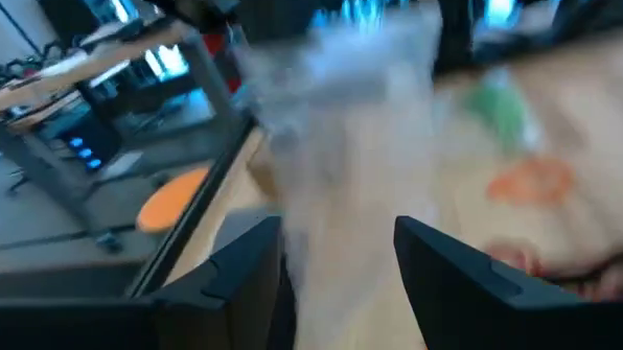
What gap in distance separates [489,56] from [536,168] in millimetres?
254

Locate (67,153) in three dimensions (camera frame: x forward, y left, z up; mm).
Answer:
(3070, 2238, 201)

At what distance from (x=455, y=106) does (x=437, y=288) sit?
42.7 centimetres

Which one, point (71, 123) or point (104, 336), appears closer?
point (104, 336)

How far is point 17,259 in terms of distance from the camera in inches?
94.02

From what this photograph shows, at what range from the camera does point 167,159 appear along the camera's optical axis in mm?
1862

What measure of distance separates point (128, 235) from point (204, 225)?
6.567 feet

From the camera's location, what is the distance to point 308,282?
308 millimetres

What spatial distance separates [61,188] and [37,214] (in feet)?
4.996

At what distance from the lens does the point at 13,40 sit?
3.304 metres

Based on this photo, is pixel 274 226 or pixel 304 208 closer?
pixel 274 226

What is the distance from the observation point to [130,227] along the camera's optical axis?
7.249ft

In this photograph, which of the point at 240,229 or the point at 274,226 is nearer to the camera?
the point at 274,226

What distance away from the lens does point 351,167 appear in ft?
1.403

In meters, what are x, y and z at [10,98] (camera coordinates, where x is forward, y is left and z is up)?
(1.265, 1.137, 0.288)

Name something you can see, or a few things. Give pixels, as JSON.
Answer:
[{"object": "bag", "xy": [339, 141]}]

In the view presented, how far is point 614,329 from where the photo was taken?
39mm

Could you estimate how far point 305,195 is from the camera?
41.5 cm
